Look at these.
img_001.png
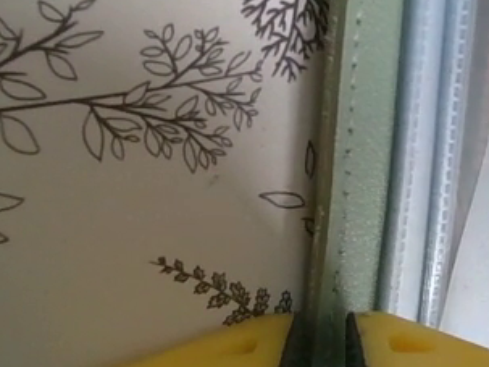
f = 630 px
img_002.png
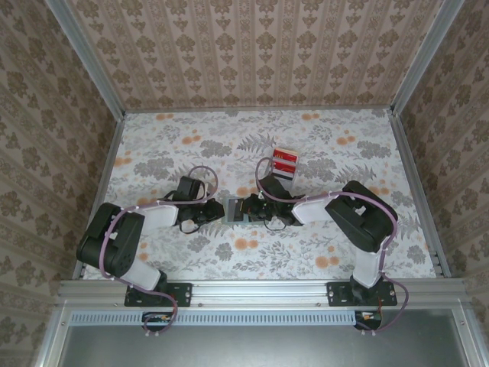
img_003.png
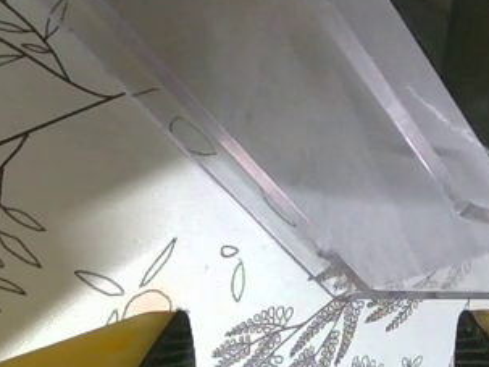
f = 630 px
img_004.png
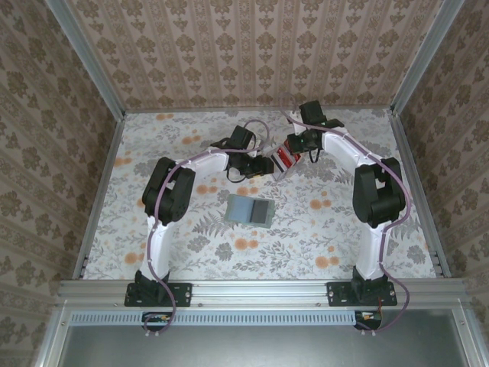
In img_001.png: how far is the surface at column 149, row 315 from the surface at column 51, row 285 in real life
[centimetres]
1.4 cm
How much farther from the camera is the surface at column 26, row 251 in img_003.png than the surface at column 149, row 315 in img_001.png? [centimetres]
2.1 cm
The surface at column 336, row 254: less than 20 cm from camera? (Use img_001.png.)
Yep
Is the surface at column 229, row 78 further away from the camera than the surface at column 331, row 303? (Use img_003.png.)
Nope
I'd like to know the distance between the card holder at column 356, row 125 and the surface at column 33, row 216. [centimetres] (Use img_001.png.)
4.2 cm
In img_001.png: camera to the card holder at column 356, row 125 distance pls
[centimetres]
8.6 cm
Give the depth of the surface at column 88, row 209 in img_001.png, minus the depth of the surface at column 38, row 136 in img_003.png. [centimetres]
-2.6 cm
